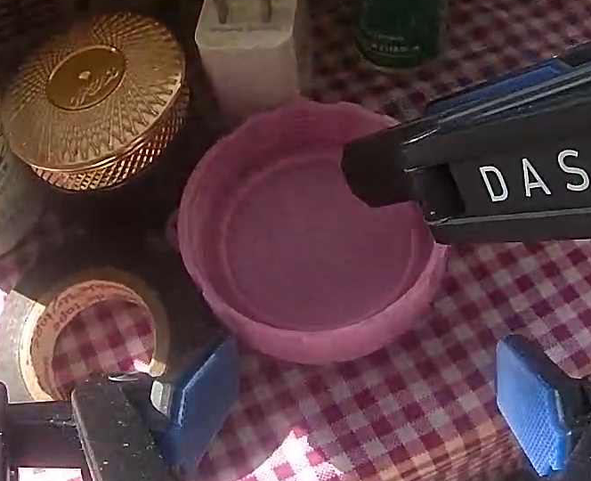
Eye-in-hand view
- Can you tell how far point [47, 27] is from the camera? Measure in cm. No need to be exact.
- about 21 centimeters
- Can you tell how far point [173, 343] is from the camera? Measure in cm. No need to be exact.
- about 17 centimeters
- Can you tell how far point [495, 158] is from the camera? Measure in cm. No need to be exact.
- about 10 centimeters
